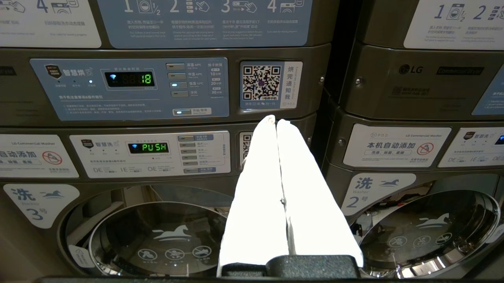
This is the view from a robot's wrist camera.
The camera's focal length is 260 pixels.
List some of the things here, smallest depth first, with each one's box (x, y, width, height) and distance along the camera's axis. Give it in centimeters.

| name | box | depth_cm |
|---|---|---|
| gray washing machine | [339, 0, 165, 121] | 40.7 |
| gray washing machine | [0, 0, 339, 276] | 43.7 |
| gray washing machine | [322, 99, 182, 180] | 64.8 |

